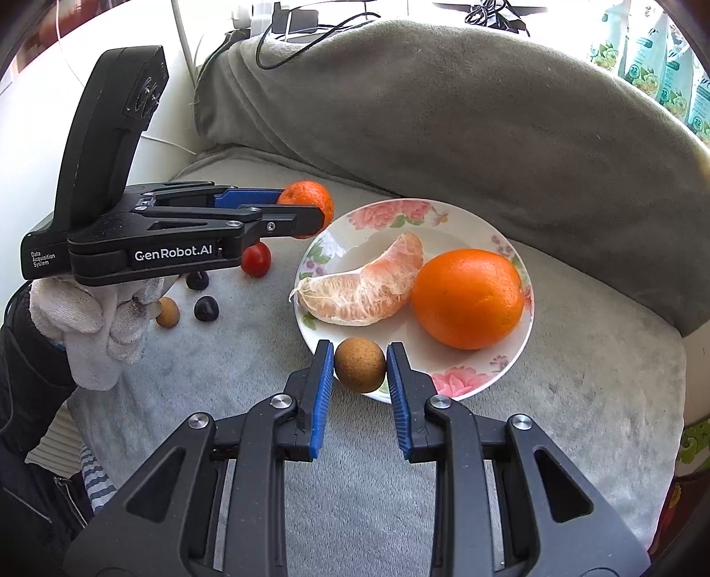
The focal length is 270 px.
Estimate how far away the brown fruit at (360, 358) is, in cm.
12.1
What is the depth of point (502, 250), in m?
0.20
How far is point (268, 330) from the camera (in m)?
0.21
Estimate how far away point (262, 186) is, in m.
0.34
